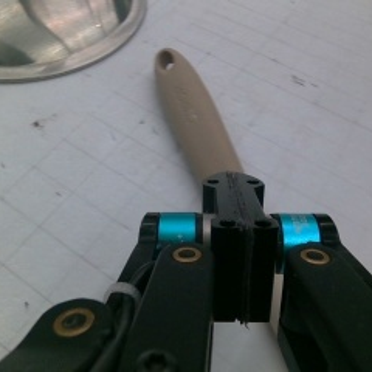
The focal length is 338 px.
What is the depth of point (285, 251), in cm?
7.4
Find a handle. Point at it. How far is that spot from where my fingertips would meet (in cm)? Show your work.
Where the fingertips would meet: at (225, 208), depth ≈ 11.4 cm
Handle: at (197, 129), depth ≈ 15.8 cm
Ahead = object depth - fingertip depth = 15.8 - 11.4 = 4.4 cm
Right of the fingertips ≈ -0.9 cm
Down from the fingertips ≈ -3.4 cm
Straight-line distance = √(ahead² + right² + down²) = √(4.4² + (-0.9)² + (-3.4)²) = 5.6 cm
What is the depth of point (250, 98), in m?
0.189
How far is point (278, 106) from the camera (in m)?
0.187
